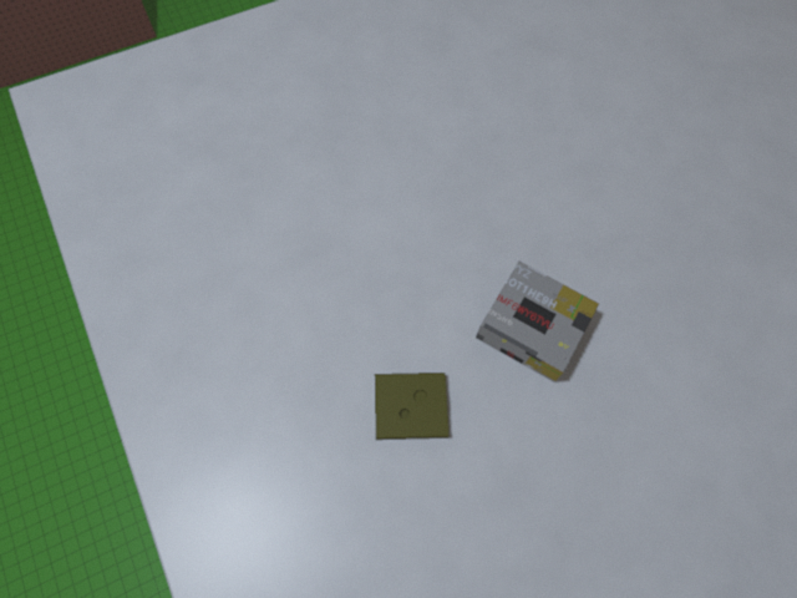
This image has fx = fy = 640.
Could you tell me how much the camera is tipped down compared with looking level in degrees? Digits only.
67
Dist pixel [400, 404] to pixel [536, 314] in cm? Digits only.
14.5
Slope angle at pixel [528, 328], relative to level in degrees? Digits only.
0
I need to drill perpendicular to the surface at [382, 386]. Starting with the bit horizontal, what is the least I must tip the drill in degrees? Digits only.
90
